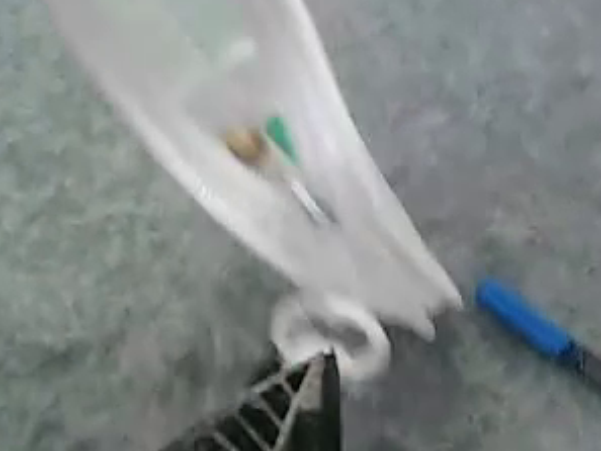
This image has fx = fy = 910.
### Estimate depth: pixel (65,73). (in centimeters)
36.7 cm

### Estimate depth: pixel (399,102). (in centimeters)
39.8 cm

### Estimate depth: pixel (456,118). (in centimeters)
40.1 cm

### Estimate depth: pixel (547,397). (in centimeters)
33.6 cm

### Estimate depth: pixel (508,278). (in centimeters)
36.1 cm

